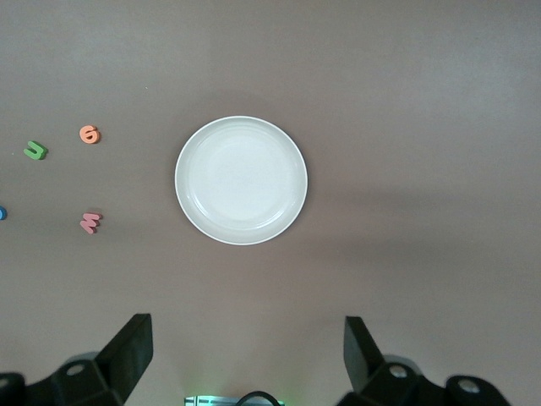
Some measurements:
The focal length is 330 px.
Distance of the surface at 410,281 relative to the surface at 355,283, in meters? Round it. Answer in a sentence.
Between the surface at 355,283 and the surface at 410,281, the distance is 0.10 metres.

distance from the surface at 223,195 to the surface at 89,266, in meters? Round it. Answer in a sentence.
The distance of the surface at 223,195 from the surface at 89,266 is about 0.27 metres.

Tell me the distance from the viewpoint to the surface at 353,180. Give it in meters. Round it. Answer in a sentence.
The distance between the lens and the surface at 353,180 is 0.52 metres.

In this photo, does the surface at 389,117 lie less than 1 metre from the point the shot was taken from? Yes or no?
yes

